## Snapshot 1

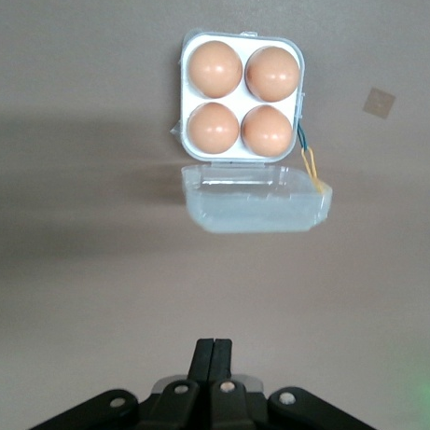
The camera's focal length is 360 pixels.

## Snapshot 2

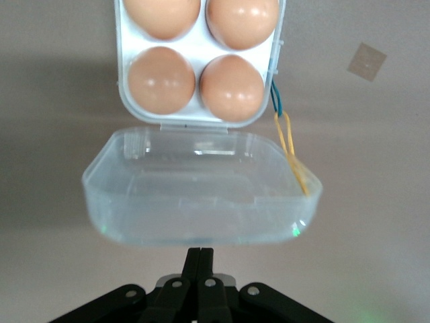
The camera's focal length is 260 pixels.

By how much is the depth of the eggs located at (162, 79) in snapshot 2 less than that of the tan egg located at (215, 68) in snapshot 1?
113 mm
